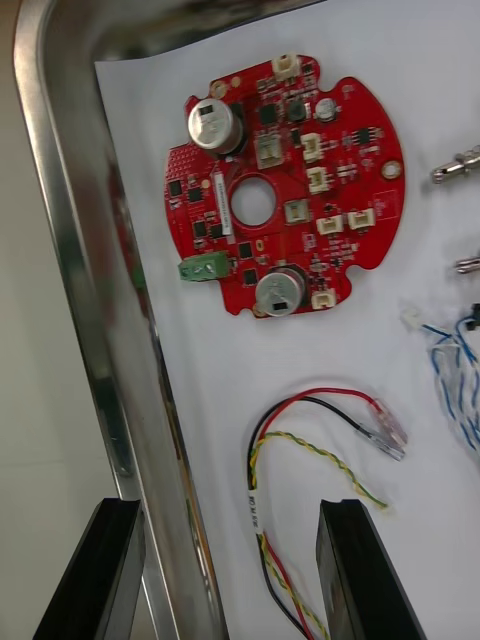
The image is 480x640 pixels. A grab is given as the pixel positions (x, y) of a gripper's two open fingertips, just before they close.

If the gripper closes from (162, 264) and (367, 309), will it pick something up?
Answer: Yes

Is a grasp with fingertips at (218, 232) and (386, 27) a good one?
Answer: No

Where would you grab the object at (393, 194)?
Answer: [[180, 165], [411, 219]]

